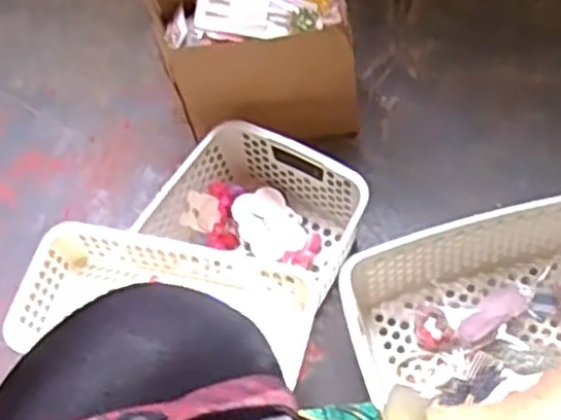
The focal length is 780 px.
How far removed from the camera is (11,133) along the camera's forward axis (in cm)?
99.9

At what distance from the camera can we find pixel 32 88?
1.034 meters

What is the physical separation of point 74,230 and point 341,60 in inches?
12.67

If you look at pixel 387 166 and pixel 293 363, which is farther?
pixel 387 166

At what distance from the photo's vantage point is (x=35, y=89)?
1033 mm

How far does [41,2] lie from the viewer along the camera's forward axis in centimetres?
109.1

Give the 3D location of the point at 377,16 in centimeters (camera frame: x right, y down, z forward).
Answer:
(12.5, -24.7, 100.0)

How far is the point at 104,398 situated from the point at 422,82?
0.720 metres

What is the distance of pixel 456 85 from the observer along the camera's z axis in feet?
3.085

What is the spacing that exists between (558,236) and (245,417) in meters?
0.631

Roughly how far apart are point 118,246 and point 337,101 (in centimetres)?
28.9

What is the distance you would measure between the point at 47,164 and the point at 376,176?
1.312 feet

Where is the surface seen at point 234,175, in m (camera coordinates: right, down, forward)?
(-0.051, -0.039, 0.884)

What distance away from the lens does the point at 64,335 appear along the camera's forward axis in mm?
347

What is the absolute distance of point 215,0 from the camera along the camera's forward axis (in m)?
0.806

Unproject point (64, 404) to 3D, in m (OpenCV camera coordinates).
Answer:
(-0.087, 0.079, 0.320)

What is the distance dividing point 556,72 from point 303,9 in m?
0.333

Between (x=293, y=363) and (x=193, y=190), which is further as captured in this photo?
(x=193, y=190)

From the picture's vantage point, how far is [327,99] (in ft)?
2.844

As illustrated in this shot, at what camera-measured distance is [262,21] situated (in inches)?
31.72
